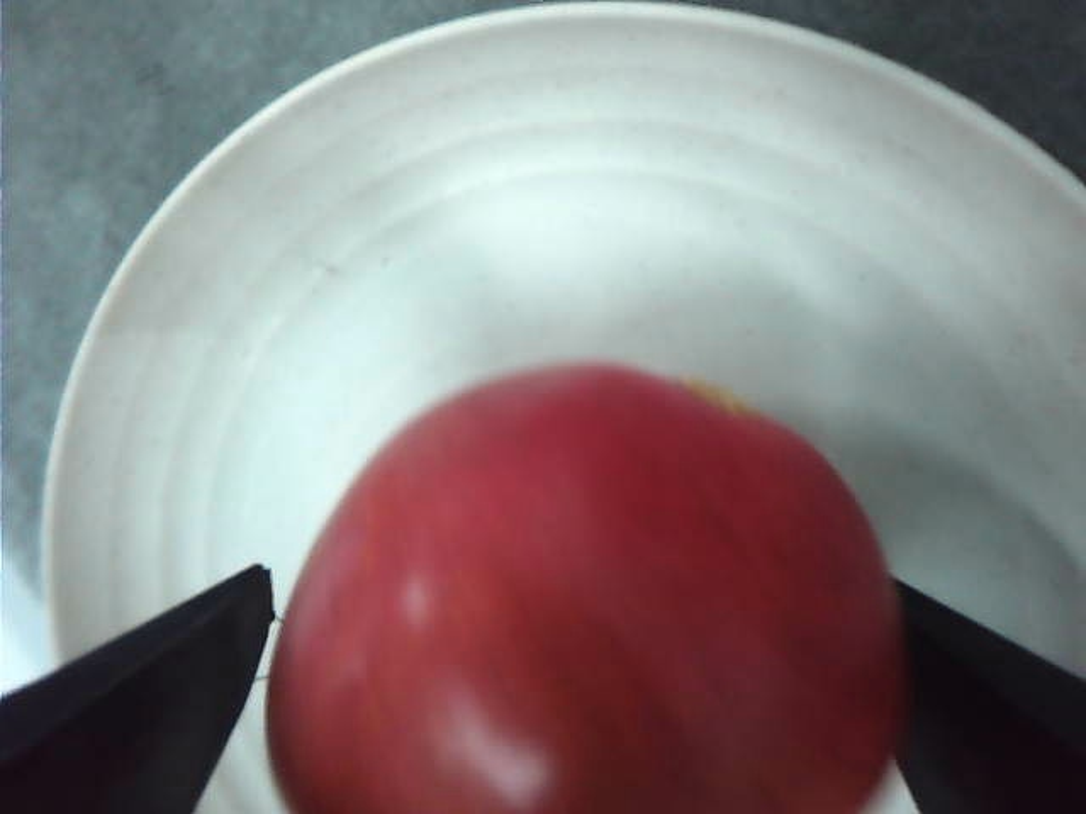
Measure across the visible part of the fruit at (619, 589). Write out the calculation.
True size ≈ 7.0 cm
Endpoints: (296, 589), (891, 589)
Apparent size = 891 − 296 = 595 px
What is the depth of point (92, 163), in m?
0.161
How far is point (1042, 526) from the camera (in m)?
0.115
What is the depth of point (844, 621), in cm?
8.0
